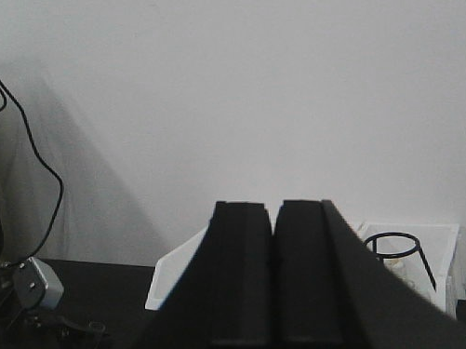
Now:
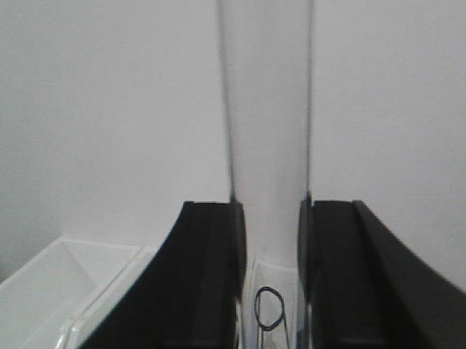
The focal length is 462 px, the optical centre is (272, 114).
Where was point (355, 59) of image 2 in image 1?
[441, 20]
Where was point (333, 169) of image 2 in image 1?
[436, 122]
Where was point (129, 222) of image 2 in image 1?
[267, 196]
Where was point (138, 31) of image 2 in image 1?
[260, 34]
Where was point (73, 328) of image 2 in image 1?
hidden
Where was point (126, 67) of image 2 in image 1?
[253, 65]
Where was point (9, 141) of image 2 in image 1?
[172, 141]
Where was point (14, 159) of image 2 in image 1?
[176, 155]
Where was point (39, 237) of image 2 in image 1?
[197, 219]
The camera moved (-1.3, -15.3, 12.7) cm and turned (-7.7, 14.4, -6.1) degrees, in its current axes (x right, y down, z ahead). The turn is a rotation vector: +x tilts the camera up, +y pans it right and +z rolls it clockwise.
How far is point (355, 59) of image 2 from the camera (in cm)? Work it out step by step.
Match in image 1: (441, 20)
Lens distortion: small
Corrected for the turn = (441, 20) rotated by (7.7, -14.4, 6.1) degrees = (333, -27)
Parallax in y = -27 - 59 = -86 px
Pixels from centre = -27 - 114 = -141 px
Depth = (focal length · move down - pixels from centre · move ahead) / parallax = (462 · (-15.3) - (-141) · 12.7) / (-86) = (-7068.6 - (-1790.7)) / (-86) = -5277.9 / (-86) = 61.4 cm
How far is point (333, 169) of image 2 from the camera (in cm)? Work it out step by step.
Match in image 1: (436, 122)
Lens distortion: small
Corrected for the turn = (436, 122) rotated by (7.7, -14.4, 6.1) degrees = (316, 71)
Parallax in y = 71 - 169 = -98 px
Pixels from centre = 71 - 114 = -43 px
Depth = (focal length · move down - pixels from centre · move ahead) / parallax = (462 · (-15.3) - (-43) · 12.7) / (-98) = (-7068.6 - (-546.1)) / (-98) = -6522.5 / (-98) = 66.6 cm
